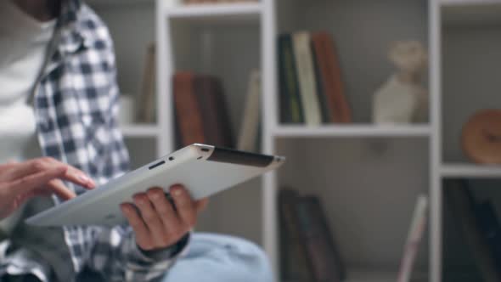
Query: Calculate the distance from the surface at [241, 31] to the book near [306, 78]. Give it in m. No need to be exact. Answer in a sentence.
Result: They're about 0.4 m apart.
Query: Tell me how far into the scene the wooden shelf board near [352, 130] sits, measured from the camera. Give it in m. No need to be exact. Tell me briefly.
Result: Close to 1.9 m.
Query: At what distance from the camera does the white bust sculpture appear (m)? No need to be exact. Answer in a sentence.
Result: That's 1.9 m.
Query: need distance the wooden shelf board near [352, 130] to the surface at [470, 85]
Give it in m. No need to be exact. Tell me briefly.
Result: Just about 0.4 m.
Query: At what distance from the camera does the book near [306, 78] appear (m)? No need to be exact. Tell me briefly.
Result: 2.0 m, roughly.
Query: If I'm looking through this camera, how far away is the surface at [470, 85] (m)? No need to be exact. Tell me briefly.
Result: Maybe 2.1 m.
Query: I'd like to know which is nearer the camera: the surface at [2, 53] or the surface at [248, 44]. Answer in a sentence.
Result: The closer one is the surface at [2, 53].
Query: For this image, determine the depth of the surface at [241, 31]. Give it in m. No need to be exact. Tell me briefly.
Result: Around 2.3 m.
